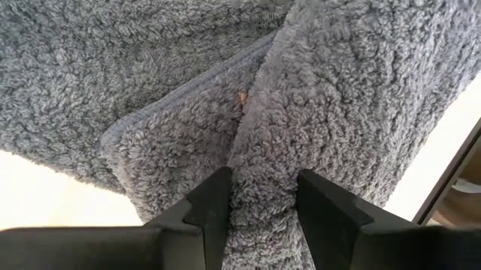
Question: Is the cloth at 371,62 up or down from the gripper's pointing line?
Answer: up

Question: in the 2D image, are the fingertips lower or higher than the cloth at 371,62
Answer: lower

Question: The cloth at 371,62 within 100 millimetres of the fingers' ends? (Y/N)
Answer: Y

